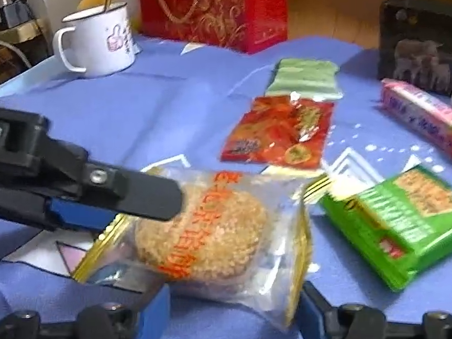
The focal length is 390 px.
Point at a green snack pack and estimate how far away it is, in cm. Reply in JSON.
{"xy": [406, 217], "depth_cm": 17.6}
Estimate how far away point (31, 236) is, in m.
0.219
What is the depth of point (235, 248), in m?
0.162
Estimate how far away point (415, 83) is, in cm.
34.6
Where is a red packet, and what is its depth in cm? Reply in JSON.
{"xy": [282, 130], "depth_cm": 27.6}
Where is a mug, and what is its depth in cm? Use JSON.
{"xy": [97, 41], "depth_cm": 43.9}
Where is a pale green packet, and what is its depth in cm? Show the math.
Pixel: (302, 78)
Edges: (272, 76), (337, 82)
Apparent span = √((337 − 272)² + (82 − 76)²) = 65 px
Physical span ≈ 5.7 cm
Depth = focal length × physical span ÷ apparent span = 390 × 5.7 ÷ 65 = 34.2 cm
